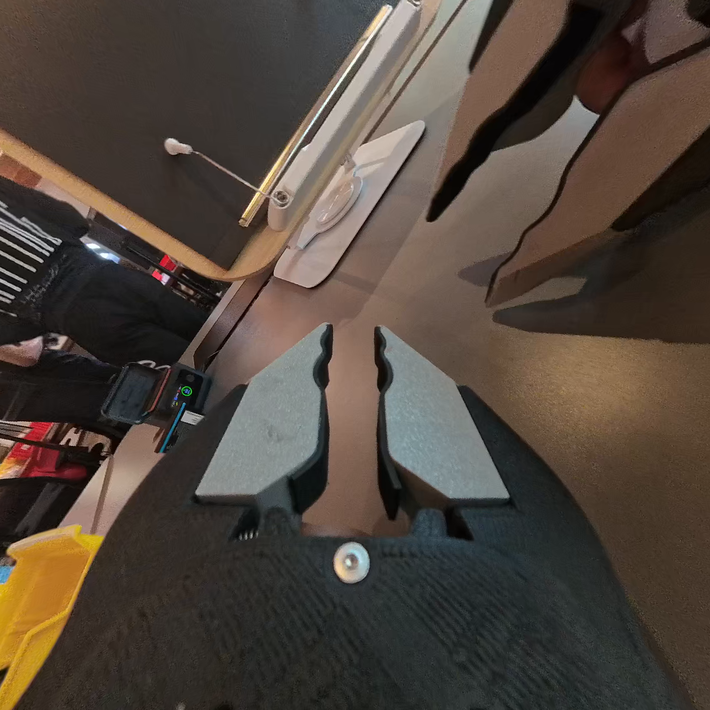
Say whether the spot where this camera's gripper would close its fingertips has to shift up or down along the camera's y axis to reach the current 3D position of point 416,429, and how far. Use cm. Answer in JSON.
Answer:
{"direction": "down", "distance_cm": 3.5}

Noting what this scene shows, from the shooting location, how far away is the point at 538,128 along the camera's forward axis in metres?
0.147

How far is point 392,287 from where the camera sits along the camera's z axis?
236mm

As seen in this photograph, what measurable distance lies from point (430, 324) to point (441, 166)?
86 mm

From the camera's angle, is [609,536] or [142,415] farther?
[142,415]

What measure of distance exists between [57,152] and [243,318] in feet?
0.829

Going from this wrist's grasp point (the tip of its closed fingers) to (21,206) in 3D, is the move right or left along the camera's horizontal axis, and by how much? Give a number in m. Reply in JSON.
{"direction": "left", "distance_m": 0.892}

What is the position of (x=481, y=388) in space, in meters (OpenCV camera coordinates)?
(0.063, 0.017, 0.149)

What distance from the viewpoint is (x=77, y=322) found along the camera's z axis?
89.7cm

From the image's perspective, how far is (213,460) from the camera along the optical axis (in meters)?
0.071

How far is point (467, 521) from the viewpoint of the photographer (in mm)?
59

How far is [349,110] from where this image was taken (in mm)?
220

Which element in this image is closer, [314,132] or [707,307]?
[707,307]

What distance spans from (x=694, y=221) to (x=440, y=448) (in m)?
0.148

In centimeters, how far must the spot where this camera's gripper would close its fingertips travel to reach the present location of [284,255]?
32.7

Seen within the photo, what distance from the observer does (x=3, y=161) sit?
372.0 cm

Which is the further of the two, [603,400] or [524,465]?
[603,400]

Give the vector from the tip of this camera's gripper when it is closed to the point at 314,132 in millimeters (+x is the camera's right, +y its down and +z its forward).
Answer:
(-31, -156, 77)

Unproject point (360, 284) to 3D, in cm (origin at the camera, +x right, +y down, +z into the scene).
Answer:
(0.5, -6.3, 26.9)

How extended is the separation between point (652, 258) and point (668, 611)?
0.125m

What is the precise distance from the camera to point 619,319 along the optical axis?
123 mm

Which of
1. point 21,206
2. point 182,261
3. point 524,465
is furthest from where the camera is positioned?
point 21,206

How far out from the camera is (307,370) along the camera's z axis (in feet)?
0.328

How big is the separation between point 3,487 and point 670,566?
258.3cm

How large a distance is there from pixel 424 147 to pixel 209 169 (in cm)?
21.3

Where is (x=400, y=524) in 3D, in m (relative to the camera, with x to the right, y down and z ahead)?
(0.022, 0.082, 0.144)

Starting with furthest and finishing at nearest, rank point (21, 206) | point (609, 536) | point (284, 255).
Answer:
point (21, 206) > point (284, 255) > point (609, 536)
